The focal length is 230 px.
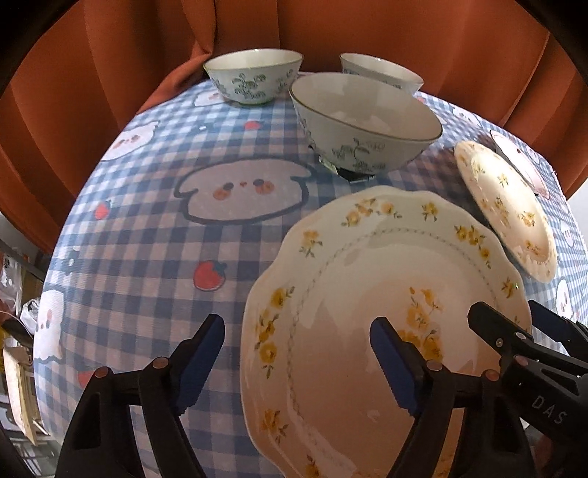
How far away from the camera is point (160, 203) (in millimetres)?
174

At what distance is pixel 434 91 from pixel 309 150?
0.42 m

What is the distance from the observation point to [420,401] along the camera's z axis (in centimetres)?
5.4

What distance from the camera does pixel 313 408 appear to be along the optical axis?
9.9 cm

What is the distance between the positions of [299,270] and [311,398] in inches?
2.77

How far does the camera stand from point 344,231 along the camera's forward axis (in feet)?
0.45

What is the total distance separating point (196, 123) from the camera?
0.24m

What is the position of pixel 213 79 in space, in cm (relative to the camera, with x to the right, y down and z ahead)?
(-9.9, -21.3, 19.6)

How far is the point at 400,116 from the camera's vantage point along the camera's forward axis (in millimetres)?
169

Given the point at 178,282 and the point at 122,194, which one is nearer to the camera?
the point at 178,282

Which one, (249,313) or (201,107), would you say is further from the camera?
(201,107)

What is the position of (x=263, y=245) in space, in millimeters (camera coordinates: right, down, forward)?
(-23, -9, 160)

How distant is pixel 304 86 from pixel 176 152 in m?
0.15

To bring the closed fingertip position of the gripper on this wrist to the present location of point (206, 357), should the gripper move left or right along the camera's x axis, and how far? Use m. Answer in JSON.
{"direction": "left", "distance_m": 0.037}

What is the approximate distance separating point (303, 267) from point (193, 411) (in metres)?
0.12

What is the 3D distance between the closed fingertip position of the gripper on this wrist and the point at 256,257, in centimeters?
5.0

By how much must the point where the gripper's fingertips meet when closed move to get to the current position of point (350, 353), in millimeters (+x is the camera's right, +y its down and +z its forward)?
(31, 20, -13)

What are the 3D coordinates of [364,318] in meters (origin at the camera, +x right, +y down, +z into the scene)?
(0.041, 0.037, 0.127)

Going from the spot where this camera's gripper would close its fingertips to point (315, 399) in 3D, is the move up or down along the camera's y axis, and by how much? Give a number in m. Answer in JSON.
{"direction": "down", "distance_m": 0.041}

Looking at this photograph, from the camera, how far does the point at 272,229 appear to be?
0.17 m

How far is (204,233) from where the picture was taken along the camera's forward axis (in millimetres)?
162

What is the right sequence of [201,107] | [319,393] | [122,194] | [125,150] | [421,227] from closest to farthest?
[319,393] → [421,227] → [122,194] → [125,150] → [201,107]

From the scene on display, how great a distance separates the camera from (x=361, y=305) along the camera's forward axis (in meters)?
0.13

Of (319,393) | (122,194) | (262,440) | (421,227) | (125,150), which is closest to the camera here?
(262,440)

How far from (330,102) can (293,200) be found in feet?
0.35

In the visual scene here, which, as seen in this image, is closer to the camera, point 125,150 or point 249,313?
point 249,313

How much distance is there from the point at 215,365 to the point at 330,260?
0.10m
